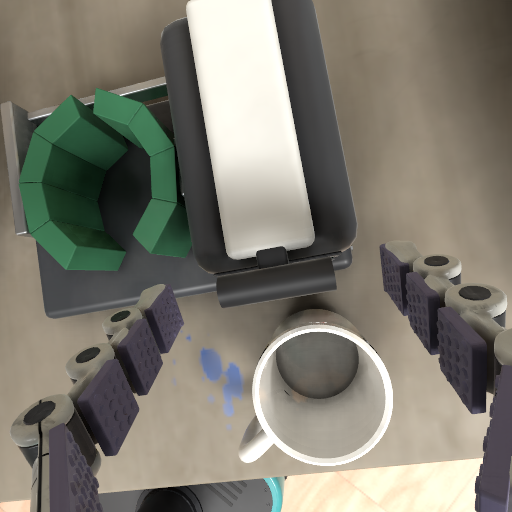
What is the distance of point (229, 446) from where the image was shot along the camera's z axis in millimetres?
300

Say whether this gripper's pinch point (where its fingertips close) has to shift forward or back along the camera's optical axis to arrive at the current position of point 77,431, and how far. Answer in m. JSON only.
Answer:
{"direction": "back", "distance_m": 0.055}

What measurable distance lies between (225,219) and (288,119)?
0.058 meters

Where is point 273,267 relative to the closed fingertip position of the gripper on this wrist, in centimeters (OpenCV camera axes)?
(0.0, -1.2, 1.7)

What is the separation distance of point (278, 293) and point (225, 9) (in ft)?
0.480

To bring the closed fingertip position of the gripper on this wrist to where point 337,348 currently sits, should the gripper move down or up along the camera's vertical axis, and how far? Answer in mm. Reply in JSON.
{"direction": "down", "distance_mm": 59}

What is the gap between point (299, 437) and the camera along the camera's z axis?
21.7cm

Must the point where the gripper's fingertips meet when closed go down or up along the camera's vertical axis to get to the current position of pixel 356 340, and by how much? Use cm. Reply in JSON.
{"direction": "down", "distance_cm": 3.1}

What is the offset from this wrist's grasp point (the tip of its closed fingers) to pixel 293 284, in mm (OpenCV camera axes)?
(9, -4, 9)

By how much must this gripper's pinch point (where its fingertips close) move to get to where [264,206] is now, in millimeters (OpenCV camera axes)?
(-4, -41, 19)

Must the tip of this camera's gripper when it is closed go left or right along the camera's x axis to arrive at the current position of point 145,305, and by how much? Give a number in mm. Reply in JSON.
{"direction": "left", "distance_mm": 54}

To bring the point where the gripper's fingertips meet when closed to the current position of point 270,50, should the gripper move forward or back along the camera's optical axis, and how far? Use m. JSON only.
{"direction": "forward", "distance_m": 0.023}

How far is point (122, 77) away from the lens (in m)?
0.333

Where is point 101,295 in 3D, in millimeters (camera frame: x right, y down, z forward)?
(-131, 34, 293)

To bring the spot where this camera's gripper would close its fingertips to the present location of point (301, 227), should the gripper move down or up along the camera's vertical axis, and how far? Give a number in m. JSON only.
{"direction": "up", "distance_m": 0.031}

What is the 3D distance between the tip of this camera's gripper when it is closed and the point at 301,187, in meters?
0.055

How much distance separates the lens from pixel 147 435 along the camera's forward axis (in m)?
0.312

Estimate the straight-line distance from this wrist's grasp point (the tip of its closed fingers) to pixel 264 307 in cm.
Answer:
15.6

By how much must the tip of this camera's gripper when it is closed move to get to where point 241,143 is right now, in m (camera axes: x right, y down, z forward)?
(-0.016, -0.073, 0.023)

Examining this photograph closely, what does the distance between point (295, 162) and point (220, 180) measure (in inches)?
1.50
